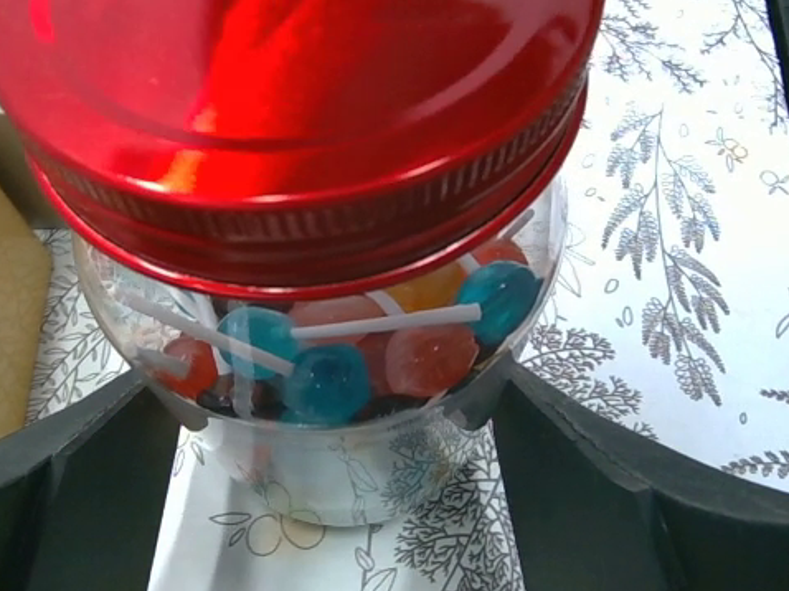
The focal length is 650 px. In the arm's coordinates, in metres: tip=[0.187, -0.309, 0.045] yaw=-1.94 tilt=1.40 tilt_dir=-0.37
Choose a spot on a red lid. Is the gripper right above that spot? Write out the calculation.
Red lid: pixel (273, 93)
Where the gripper would land: (335, 371)
Gap right in the picture ≈ -0.003 m
Gap up in the picture ≈ -0.018 m, after correcting for the viewing angle (in raw pixels, the point is above the landing spot)
Picture right, in the arm's axes = (cos(yaw), sin(yaw)) = (cos(-1.94), sin(-1.94)) = (-0.361, -0.933)
Picture up, in the arm's axes = (-sin(yaw), cos(yaw)) = (0.933, -0.361)
Move = gap right × picture right + gap up × picture up = -0.003 × (-0.361, -0.933) + (-0.018) × (0.933, -0.361) = (-0.016, 0.009) m
New position = tip + move = (0.187, -0.309) + (-0.016, 0.009) = (0.171, -0.300) m
Length of the move = √((-0.016)² + 0.009²) = 0.018 m
Lined up (within 0.02 m)? 0.018 < 0.02, so yes
